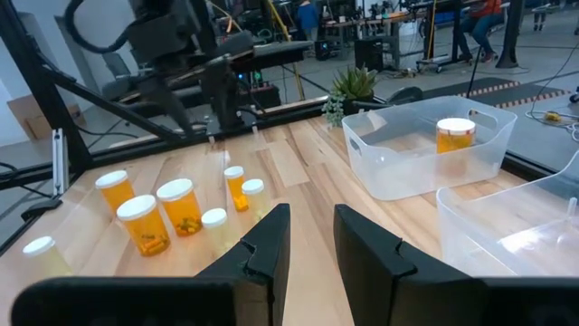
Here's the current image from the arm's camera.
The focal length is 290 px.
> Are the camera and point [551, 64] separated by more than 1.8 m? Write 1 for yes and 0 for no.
1
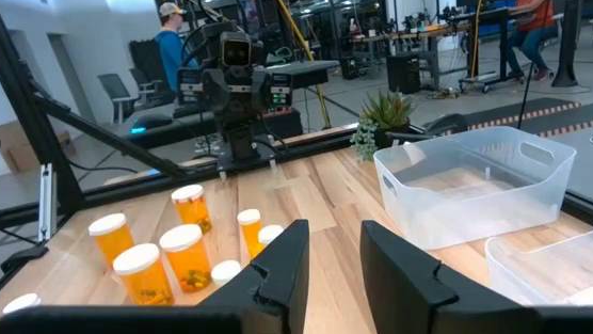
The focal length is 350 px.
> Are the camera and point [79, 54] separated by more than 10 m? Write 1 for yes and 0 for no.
0
